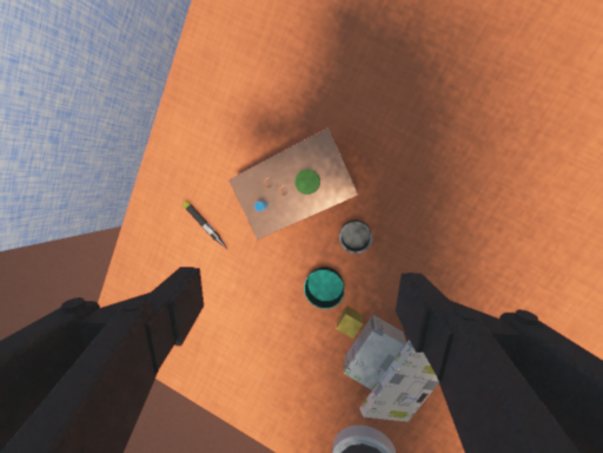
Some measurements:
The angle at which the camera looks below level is 75 deg.
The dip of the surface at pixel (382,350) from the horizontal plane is 0 deg.
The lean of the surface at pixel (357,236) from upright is 90 deg.
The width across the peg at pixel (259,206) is 0.01 metres.
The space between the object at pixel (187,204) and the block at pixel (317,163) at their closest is 0.06 metres.
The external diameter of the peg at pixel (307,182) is 0.03 metres.
